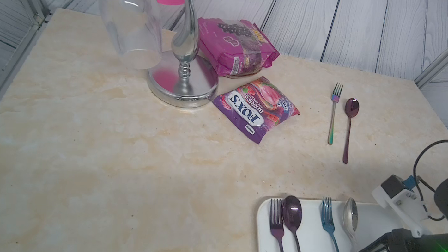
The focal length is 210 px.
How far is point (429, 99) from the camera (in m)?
0.785
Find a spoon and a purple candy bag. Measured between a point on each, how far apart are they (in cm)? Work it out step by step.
Spoon: at (351, 108), depth ≈ 54.5 cm
Purple candy bag: at (235, 46), depth ≈ 44.3 cm
Difference across the image ≈ 31.1 cm
Depth difference = 54.5 - 44.3 = 10.2 cm
Distance = sqrt(difference across the image^2 + depth difference^2) = sqrt(31.1^2 + 10.2^2) = 32.7 cm
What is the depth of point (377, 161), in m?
0.498
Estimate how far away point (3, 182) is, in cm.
27.6
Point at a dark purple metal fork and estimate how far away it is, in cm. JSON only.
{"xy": [277, 232], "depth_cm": 33.5}
